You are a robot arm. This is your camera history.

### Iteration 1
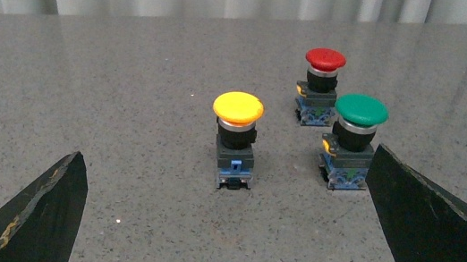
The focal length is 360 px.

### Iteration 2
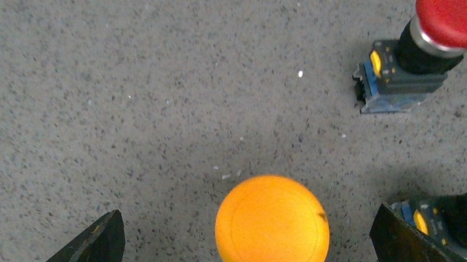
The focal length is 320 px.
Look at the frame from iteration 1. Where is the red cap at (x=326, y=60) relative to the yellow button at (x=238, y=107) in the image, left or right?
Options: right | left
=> right
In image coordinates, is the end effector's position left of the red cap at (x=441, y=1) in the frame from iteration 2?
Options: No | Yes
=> Yes
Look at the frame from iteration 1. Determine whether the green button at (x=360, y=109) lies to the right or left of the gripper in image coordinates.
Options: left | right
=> right
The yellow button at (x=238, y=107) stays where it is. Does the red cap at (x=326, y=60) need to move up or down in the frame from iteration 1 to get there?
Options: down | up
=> down
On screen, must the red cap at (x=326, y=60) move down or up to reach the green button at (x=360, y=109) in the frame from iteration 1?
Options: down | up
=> down
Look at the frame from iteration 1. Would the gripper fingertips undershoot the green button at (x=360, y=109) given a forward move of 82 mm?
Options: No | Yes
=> Yes
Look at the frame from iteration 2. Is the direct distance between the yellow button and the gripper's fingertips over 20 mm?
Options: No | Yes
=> No
